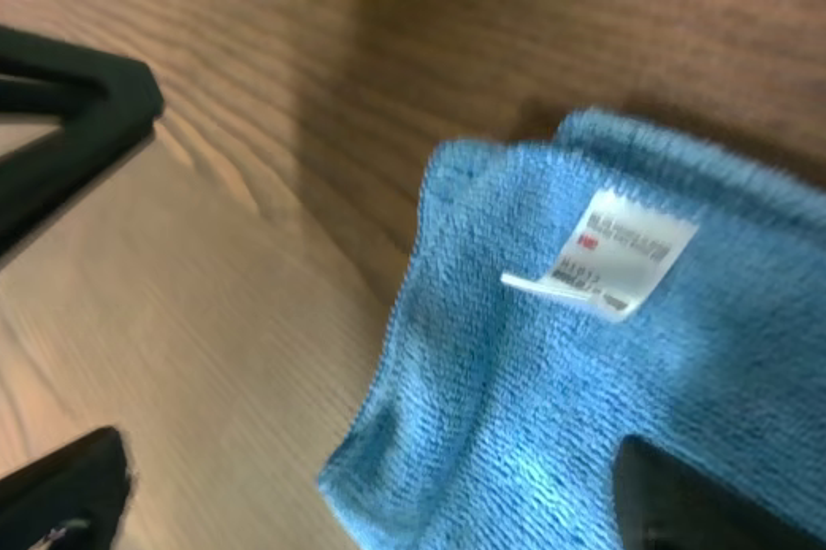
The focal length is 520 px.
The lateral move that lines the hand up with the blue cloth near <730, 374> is 8.6 cm right.
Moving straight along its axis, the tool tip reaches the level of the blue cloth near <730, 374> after 2.9 cm.
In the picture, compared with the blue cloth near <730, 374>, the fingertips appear lower.
